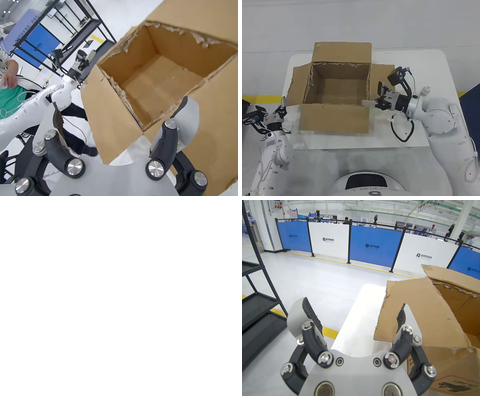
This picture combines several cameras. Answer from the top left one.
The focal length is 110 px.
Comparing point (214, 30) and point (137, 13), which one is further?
point (137, 13)

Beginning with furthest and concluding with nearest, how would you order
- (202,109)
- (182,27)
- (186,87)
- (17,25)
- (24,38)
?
(17,25), (24,38), (186,87), (182,27), (202,109)

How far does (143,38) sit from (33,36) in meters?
4.505

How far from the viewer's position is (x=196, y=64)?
0.322m

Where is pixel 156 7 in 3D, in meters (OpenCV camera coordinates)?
(0.123, -0.296, 0.338)

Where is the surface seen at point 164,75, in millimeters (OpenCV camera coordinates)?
(170, -83, 412)

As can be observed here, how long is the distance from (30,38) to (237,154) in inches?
192.42

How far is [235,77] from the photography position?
16.0 cm

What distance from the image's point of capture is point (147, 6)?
2127 millimetres

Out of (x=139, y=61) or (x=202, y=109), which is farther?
(x=139, y=61)

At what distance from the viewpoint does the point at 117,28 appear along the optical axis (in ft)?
7.791

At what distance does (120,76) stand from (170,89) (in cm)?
20.4

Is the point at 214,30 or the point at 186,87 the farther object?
the point at 186,87

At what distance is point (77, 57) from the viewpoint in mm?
522

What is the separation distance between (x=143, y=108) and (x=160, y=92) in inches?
3.17

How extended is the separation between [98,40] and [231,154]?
3.118m

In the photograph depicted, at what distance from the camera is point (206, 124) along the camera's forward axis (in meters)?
0.160

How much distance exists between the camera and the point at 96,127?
275 millimetres

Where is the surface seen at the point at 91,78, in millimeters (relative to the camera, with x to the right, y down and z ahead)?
(-97, -66, 385)

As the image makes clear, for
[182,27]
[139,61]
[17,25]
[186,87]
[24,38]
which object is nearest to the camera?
[182,27]

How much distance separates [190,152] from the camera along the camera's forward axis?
0.157m

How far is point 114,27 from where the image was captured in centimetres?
246.9

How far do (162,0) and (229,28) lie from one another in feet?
8.321
